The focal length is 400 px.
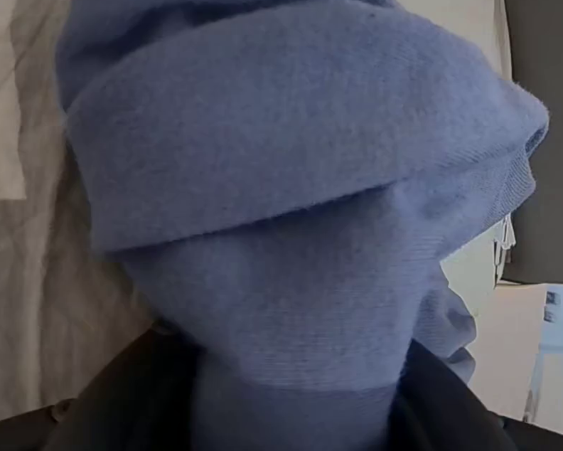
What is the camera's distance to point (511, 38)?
2.747 feet

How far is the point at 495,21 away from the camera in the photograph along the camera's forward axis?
0.69 meters

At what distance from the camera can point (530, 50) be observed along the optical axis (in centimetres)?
81.2

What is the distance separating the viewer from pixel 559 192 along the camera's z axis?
810 millimetres

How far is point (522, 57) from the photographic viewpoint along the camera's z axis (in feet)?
2.72

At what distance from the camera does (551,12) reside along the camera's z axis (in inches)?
30.03

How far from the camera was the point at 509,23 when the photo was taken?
32.83 inches

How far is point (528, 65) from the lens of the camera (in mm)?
821

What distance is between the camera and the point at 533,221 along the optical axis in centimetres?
85.5
